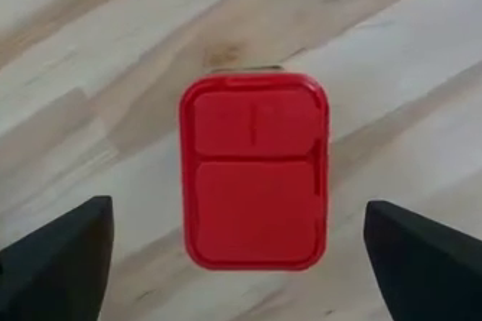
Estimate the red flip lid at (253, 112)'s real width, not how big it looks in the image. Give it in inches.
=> roughly 1.9 in
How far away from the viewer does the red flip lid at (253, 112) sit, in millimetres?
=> Close to 153 mm.
